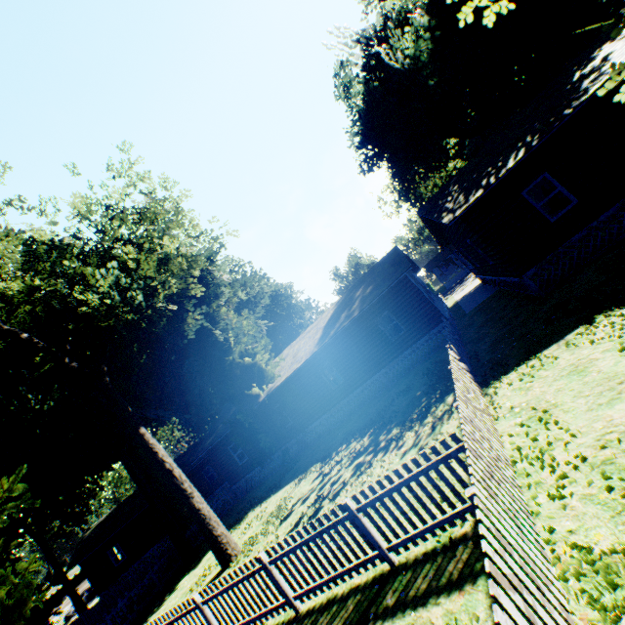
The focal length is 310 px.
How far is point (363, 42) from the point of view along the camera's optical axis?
26734 millimetres

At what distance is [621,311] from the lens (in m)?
7.10

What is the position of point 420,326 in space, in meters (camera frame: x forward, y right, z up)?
(17.73, 6.12, -0.80)

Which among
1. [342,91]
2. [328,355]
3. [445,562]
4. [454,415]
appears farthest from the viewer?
[342,91]

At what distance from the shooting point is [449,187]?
1587 cm

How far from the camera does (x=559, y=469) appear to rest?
4633mm

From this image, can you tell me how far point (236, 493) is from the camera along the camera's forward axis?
78.7 ft

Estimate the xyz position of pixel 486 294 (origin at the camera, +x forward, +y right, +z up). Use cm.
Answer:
(2153, 1201, 124)

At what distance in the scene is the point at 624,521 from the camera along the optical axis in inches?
134

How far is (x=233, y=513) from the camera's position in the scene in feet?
68.3

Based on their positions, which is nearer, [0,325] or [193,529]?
[0,325]

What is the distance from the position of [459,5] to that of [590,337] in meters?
24.8

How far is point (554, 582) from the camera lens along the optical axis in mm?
3205

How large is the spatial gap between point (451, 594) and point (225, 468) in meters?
23.2

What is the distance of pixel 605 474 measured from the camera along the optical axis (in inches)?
155

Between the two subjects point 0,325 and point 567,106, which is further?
point 0,325

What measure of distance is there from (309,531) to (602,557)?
451 centimetres

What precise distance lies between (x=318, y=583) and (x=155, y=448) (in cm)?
975

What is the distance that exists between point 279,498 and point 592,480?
14.1 metres

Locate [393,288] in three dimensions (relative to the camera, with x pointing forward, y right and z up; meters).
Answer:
(18.03, 4.65, 1.38)

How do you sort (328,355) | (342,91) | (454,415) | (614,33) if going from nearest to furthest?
1. (614,33)
2. (454,415)
3. (328,355)
4. (342,91)

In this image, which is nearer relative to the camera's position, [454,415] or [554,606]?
[554,606]

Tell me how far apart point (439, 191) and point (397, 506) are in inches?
640
